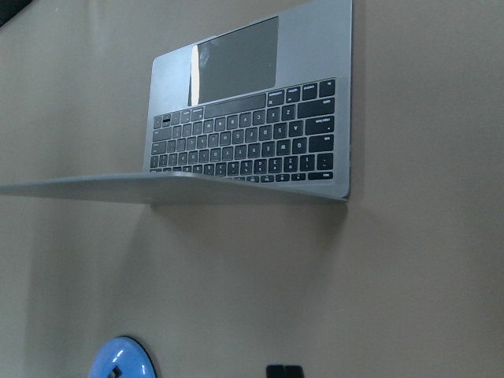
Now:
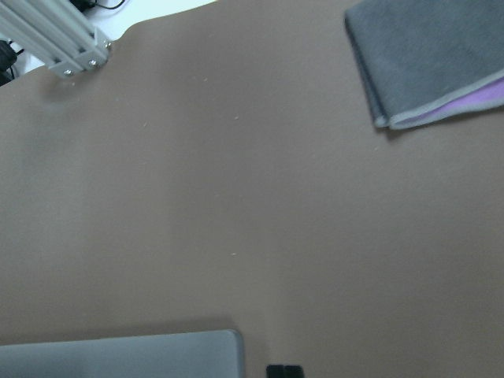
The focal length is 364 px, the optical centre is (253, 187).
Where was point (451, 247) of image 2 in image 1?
out of view
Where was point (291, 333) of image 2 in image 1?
out of view
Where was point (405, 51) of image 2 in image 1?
out of view
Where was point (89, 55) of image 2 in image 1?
out of view
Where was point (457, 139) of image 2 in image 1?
out of view
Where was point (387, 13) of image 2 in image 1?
out of view
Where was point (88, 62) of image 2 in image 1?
out of view
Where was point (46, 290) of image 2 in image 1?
[208, 11]
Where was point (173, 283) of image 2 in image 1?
out of view
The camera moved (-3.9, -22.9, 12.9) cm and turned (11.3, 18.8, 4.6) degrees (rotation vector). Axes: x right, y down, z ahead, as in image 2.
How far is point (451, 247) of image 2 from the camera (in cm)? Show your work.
Same point in image 1: out of view, so can't triangulate
Depth ≈ 25.1 cm
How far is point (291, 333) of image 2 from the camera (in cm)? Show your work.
Same point in image 1: out of view, so can't triangulate
Depth ≈ 26.9 cm
